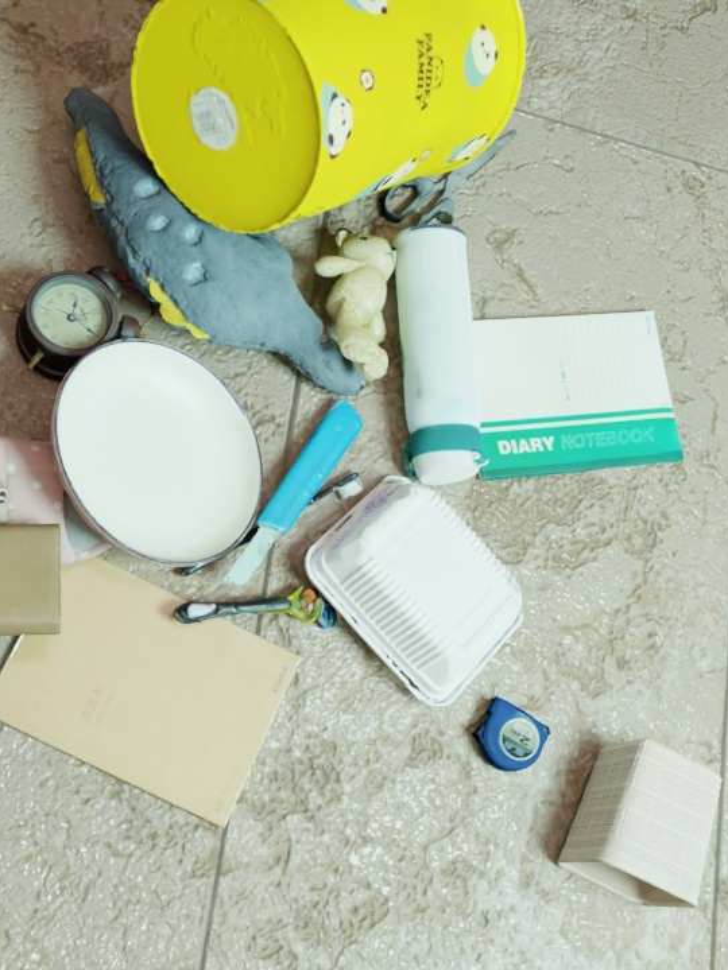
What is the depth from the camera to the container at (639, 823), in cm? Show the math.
Opposite edges: (676, 752), (621, 897)
Actual size parallel to the image plane ≈ 12.6 cm
Size in the image = sqrt((676 - 621)^2 + (897 - 752)^2) = 155 px
Focal length ≈ 1240 px
Depth = focal length * actual size / size in the image = 1240 * 12.6 / 155 = 100.8 cm
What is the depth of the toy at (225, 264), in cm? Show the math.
Opposite edges: (75, 152), (363, 387)
Actual size parallel to the image plane ≈ 31.0 cm
Size in the image = sqrt((363 - 75)^2 + (387 - 152)^2) = 372 px
Depth = focal length * actual size / size in the image = 1240 * 31.0 / 372 = 103.3 cm
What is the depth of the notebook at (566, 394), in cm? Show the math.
Opposite edges: (479, 392), (670, 392)
Actual size parallel to the image plane ≈ 17.5 cm
Size in the image = 670 - 479 = 191 px
Depth = focal length * actual size / size in the image = 1240 * 17.5 / 191 = 113.6 cm
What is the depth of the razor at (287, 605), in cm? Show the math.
Opposite edges: (175, 608), (337, 615)
Actual size parallel to the image plane ≈ 13.1 cm
Size in the image = sqrt((337 - 175)^2 + (615 - 608)^2) = 162 px
Depth = focal length * actual size / size in the image = 1240 * 13.1 / 162 = 100.3 cm
